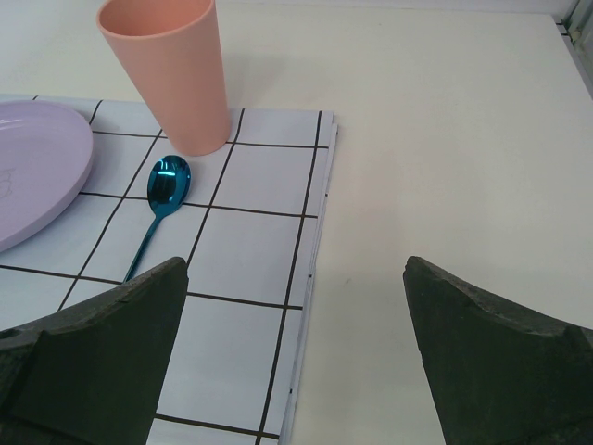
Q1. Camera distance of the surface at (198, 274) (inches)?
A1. ~11.0 in

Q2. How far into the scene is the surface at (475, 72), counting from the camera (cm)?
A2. ~42.9 cm

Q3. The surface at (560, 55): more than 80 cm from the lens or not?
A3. no

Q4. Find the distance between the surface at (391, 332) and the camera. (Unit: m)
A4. ~0.250 m

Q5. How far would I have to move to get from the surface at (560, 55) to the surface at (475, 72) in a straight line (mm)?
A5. ~119 mm

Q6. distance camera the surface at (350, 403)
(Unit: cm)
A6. ~22.5 cm

